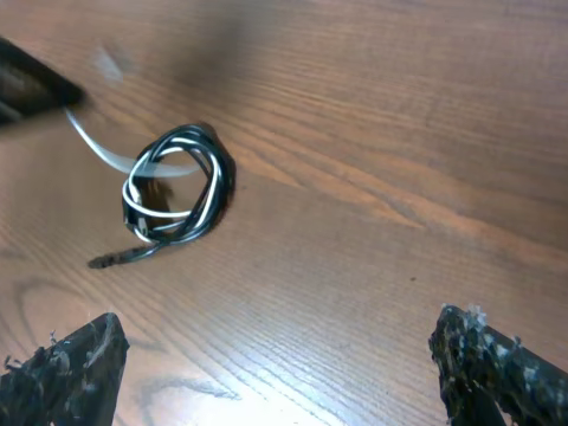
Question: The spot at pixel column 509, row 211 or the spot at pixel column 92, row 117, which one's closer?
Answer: spot at pixel column 509, row 211

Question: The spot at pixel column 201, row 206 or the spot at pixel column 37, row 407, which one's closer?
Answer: spot at pixel column 37, row 407

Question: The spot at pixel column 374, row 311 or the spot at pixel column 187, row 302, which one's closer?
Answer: spot at pixel column 374, row 311

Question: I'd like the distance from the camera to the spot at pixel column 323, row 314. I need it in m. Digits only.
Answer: 0.304

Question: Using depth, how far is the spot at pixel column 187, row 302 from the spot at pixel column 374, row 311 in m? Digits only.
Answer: 0.166

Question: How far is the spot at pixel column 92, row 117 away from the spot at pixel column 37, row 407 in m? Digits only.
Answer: 0.465

